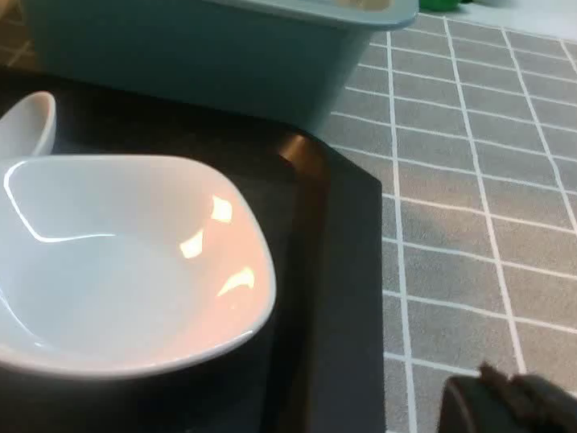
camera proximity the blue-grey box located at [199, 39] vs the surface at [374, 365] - the surface at [374, 365]
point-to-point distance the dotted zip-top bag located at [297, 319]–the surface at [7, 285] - can't see any dotted zip-top bag
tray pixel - [335, 257]
